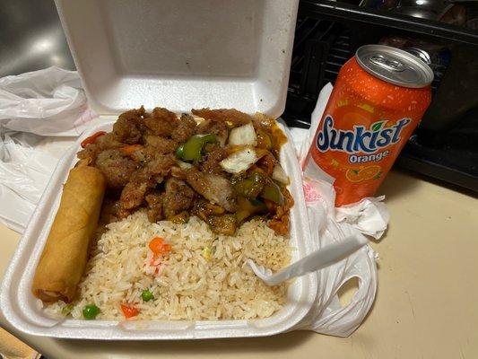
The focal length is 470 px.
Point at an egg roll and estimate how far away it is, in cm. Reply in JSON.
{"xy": [70, 236], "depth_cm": 36.5}
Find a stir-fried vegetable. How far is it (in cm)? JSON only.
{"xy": [195, 146], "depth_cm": 42.4}
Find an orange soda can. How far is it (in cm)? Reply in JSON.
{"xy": [368, 120], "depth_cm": 36.5}
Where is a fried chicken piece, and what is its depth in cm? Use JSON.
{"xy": [161, 122], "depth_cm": 45.0}
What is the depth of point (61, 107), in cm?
48.9
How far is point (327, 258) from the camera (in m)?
0.285
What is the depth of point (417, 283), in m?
0.406
